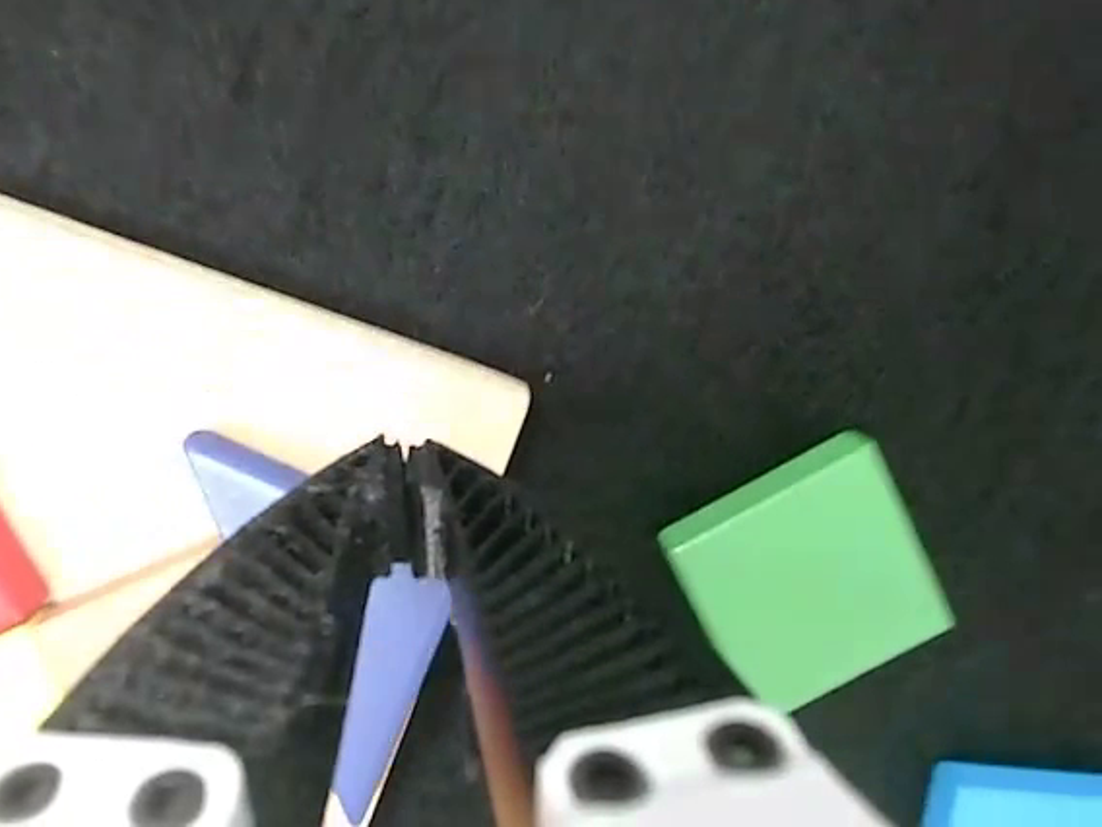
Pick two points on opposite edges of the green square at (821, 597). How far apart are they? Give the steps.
Physical size ≈ 3.6 cm
Edges: (759, 478), (861, 674)
Apparent size = √((861 − 759)² + (674 − 478)²) = 221 px
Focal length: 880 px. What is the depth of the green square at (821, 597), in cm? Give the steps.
Distance = focal length × physical size ÷ apparent size = 880 × 3.6 ÷ 221 = 14.3 cm
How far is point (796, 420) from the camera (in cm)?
14.3
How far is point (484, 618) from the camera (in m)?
0.094
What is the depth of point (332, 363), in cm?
13.7
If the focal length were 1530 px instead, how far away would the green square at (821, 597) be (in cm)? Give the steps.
Distance = focal length × physical size ÷ apparent size = 1530 × 3.6 ÷ 221 = 24.9 cm
